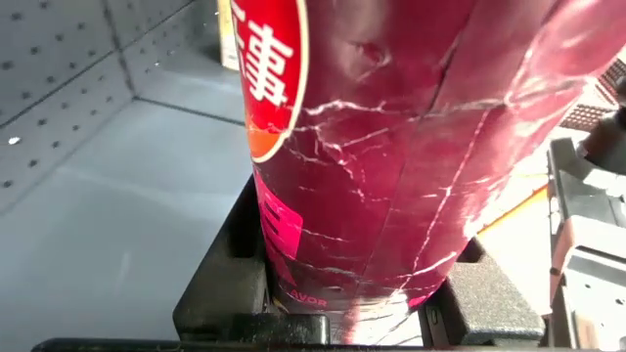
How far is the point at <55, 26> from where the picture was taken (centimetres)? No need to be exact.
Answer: 21 centimetres
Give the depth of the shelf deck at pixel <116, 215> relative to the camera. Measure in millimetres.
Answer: 235 millimetres
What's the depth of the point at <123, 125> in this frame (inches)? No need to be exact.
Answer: 11 inches
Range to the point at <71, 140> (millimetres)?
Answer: 260 millimetres
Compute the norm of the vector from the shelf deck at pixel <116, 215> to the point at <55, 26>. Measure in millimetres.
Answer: 133 millimetres
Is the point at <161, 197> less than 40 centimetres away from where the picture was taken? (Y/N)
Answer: Y
